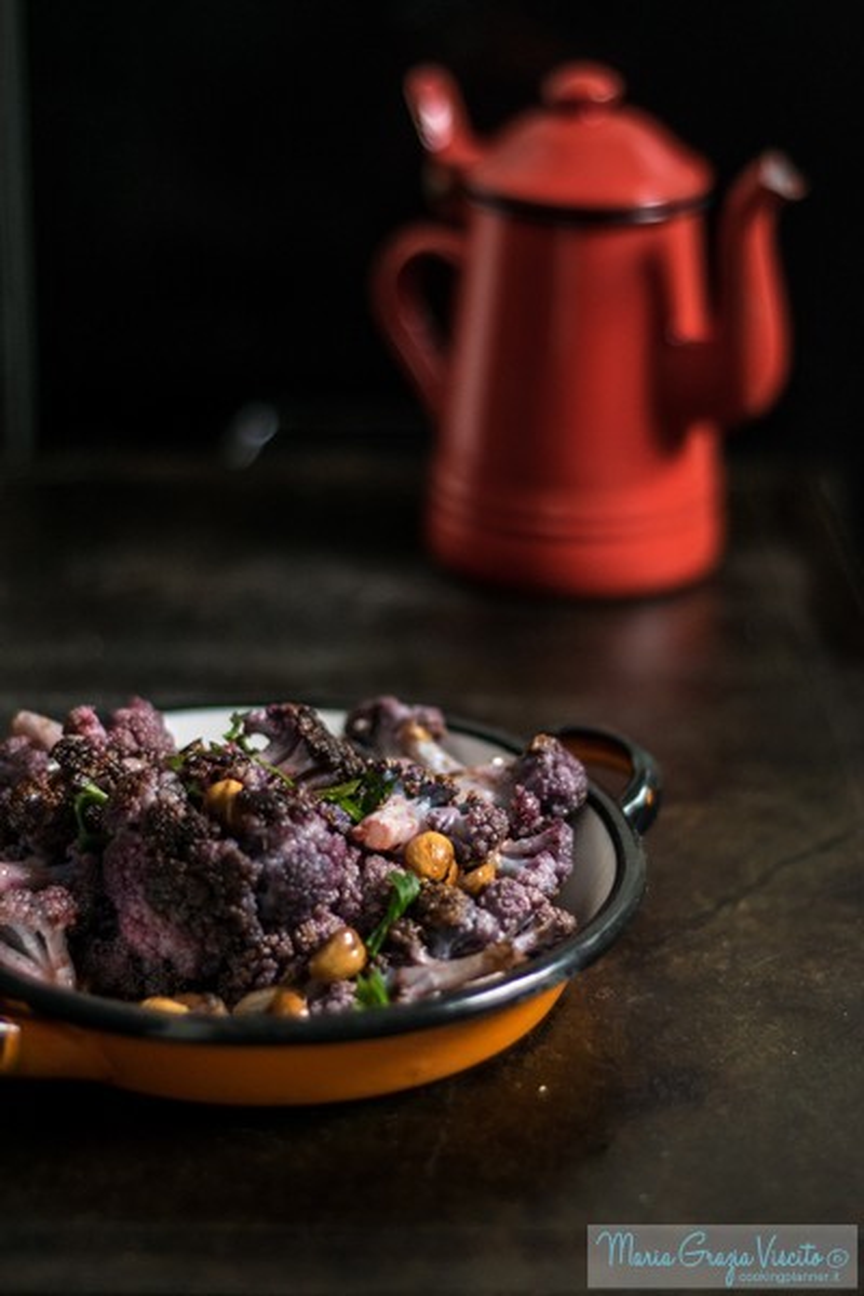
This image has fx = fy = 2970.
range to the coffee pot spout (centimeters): 116
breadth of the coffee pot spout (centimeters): 3
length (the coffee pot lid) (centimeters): 9
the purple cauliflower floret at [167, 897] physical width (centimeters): 6
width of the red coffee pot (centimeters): 16
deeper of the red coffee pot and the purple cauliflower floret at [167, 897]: red coffee pot
